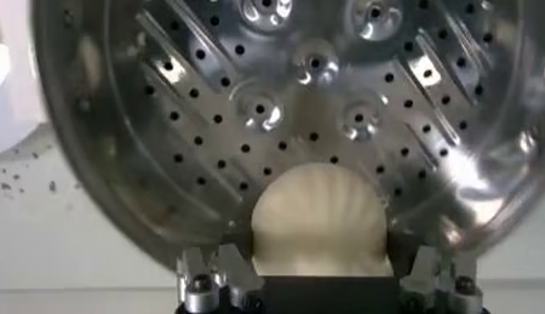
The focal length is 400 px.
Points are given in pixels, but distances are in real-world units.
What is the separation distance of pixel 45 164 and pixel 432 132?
1.392ft

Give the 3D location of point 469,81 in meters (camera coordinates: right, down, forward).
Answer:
(0.134, -0.051, 0.259)

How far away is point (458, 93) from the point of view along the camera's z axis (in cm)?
26.2

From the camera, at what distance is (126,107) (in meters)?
0.265

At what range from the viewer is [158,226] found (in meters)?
0.256

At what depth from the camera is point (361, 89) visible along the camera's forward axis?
10.49 inches

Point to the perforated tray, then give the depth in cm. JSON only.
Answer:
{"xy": [309, 78], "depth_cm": 26.7}

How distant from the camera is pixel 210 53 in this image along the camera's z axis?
26.5cm

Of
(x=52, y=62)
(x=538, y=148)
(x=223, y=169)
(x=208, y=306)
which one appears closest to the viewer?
(x=208, y=306)

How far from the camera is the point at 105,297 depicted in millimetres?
541

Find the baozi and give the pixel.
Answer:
(319, 221)

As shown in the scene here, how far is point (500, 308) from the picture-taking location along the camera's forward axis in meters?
0.483

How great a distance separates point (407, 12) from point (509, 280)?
17.11 inches

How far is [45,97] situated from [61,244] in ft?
1.243

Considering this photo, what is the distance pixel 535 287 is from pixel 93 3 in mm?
594

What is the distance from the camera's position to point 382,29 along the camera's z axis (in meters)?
0.250

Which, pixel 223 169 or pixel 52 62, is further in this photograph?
pixel 223 169

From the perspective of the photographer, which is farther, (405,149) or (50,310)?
(50,310)

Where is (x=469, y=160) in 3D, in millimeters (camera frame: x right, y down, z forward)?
(139, 3, 271)
